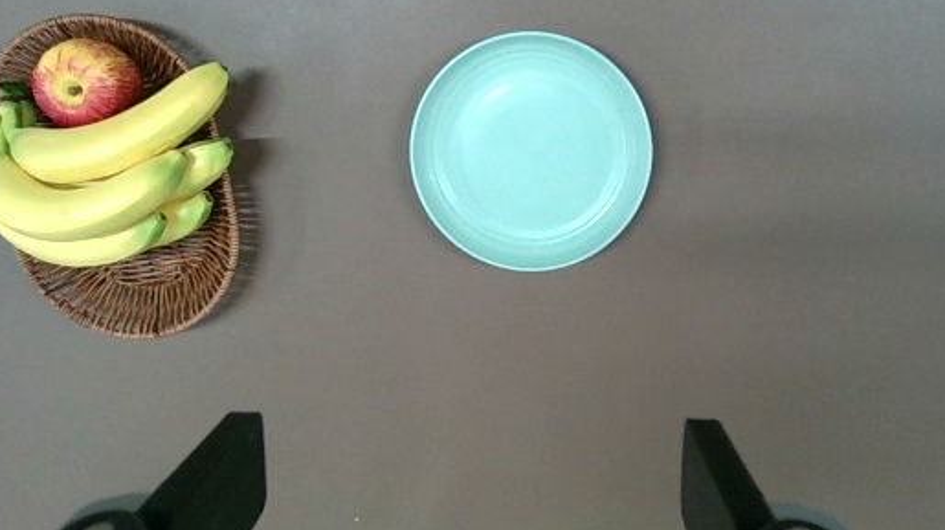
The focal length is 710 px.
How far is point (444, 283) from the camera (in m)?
0.63
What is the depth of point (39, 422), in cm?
67.8
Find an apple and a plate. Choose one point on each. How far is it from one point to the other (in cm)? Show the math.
Apple: at (83, 79), depth ~ 53.8 cm
Plate: at (533, 151), depth ~ 60.3 cm
Offset across the image ~ 34.8 cm
Depth offset = 60.3 - 53.8 = 6.5 cm
Distance = sqrt(offset across the image**2 + depth offset**2) = sqrt(34.8**2 + 6.5**2) = 35.4 cm
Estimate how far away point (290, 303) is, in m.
0.64
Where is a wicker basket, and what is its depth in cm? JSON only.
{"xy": [136, 283], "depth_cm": 63.7}
